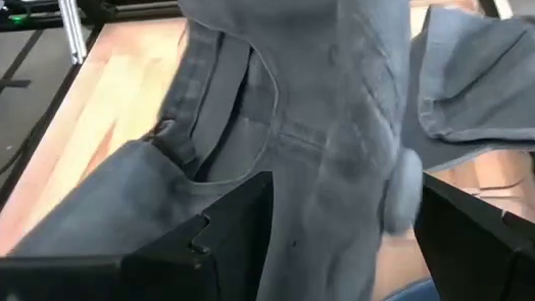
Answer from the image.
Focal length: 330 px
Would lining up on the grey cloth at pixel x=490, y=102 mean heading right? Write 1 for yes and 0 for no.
1
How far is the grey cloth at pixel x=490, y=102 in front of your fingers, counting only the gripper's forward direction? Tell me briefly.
Estimated 0.247 m.
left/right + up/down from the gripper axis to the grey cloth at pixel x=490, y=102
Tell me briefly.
You'd move 0.180 m right and 0.044 m down.
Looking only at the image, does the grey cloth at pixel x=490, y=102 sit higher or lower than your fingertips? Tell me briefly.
In the image, the grey cloth at pixel x=490, y=102 appears higher than the fingertips.
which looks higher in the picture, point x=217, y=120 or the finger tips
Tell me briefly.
Point x=217, y=120 is higher in the picture.
